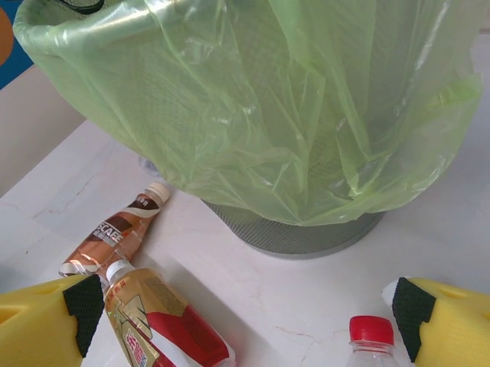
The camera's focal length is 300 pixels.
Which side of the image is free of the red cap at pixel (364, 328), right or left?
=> left
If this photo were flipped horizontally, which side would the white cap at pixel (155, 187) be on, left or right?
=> right
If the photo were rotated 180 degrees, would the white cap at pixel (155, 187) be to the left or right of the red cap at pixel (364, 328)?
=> right
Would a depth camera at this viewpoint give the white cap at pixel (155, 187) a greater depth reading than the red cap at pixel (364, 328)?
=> yes
